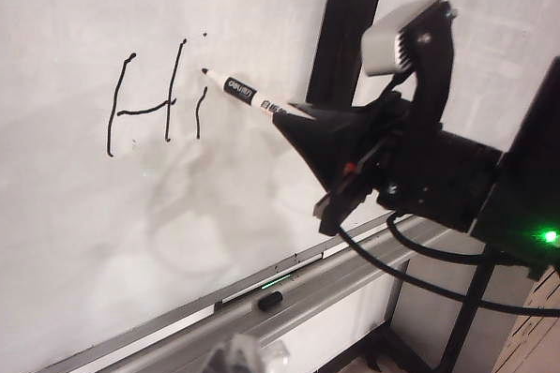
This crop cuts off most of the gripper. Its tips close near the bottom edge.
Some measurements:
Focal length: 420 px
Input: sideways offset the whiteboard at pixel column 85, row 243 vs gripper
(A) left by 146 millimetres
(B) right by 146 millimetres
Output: (A) left by 146 millimetres
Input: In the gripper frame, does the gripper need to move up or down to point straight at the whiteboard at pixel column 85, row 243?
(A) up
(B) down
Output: (B) down
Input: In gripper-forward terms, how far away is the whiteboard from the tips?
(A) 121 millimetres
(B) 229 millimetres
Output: (B) 229 millimetres
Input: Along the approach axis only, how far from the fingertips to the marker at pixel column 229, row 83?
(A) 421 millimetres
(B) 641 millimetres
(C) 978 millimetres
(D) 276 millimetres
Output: (D) 276 millimetres
